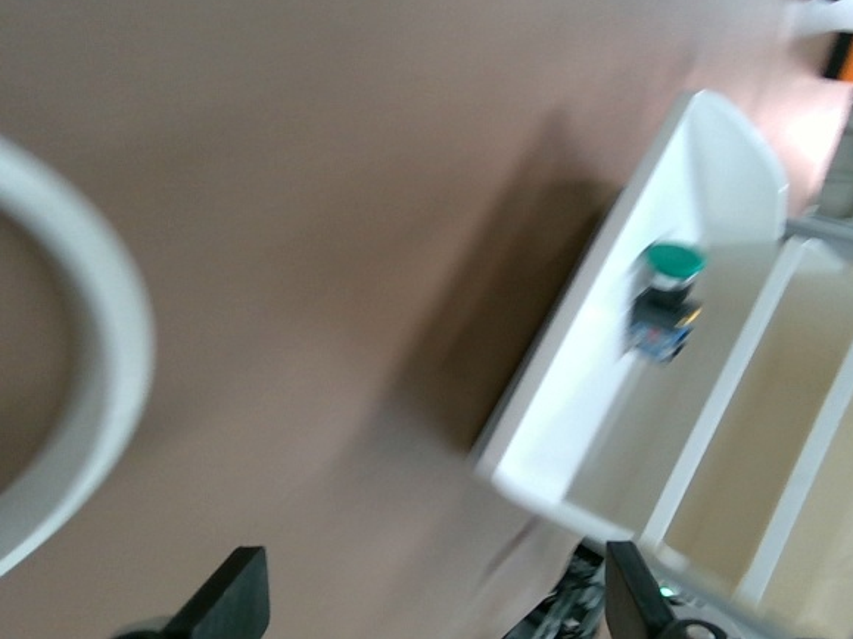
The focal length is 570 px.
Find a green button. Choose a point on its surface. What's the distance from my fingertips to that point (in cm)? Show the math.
Where the fingertips would meet: at (440, 556), depth ≈ 16.4 cm
Green button: at (679, 261), depth ≈ 41.7 cm
Ahead = object depth - fingertip depth = 41.7 - 16.4 = 25.3 cm
Right of the fingertips ≈ 15.9 cm
Down from the fingertips ≈ -12.0 cm
Total distance = √(ahead² + right² + down²) = √(25.3² + 15.9² + (-12.0)²) = 32.2 cm
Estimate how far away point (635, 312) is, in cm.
44.1
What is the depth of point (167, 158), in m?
0.198
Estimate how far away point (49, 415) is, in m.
0.200
